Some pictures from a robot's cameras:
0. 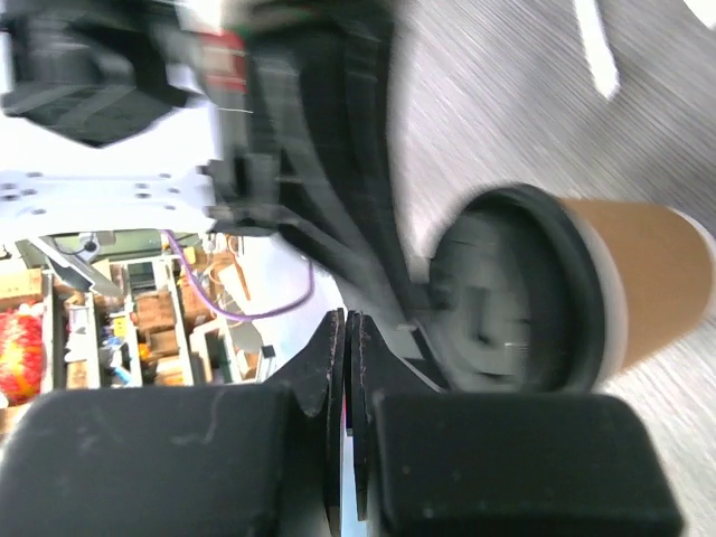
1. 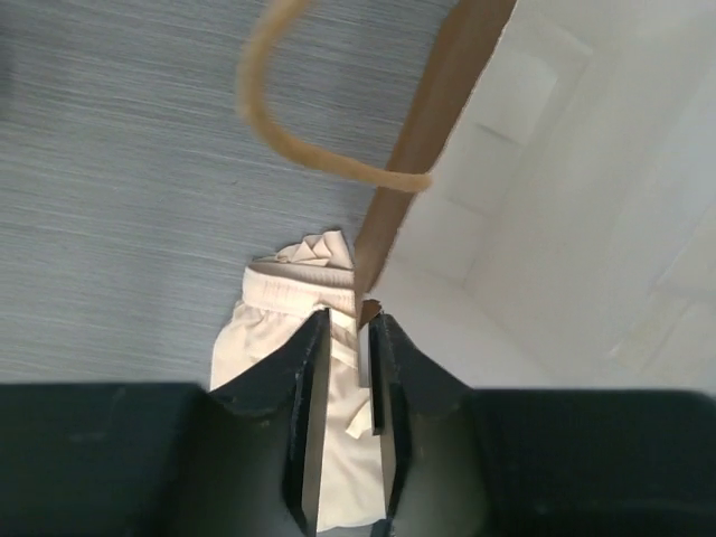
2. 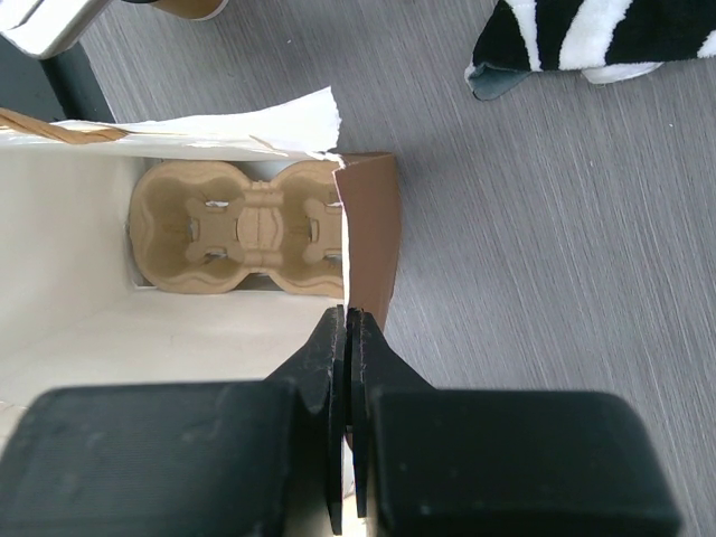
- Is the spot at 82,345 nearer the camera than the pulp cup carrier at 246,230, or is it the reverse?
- the spot at 82,345
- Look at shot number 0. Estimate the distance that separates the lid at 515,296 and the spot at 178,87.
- 7.8 inches
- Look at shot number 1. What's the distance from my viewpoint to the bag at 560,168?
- 15.6 inches
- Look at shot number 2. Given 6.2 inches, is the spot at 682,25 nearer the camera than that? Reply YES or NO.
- NO
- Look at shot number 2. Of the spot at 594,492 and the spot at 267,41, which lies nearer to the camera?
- the spot at 594,492
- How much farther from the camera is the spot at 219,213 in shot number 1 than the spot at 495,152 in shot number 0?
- 4.1 inches
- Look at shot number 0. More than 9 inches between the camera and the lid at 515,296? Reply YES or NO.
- NO
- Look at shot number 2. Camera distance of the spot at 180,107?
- 14.9 inches
